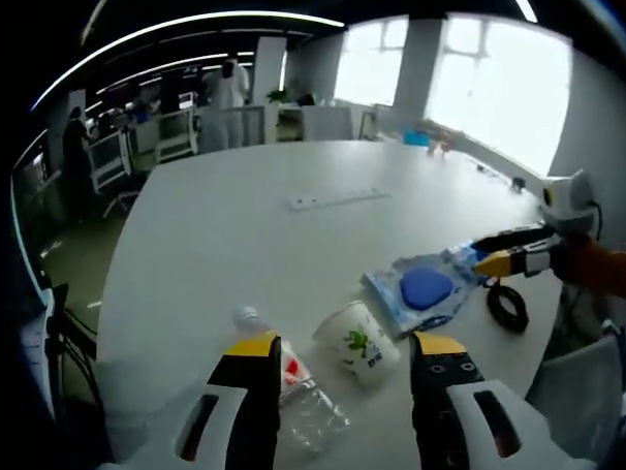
From this vantage point, how far off is the surface at <350, 256>? Answer: 38.1 cm.
Measure how far the surface at <321, 123> and the surface at <350, 256> are from each other. Answer: 142.5 cm.
What depth would a depth sensor at the camera report for the surface at <257, 97>? Answer: 438.6 cm.
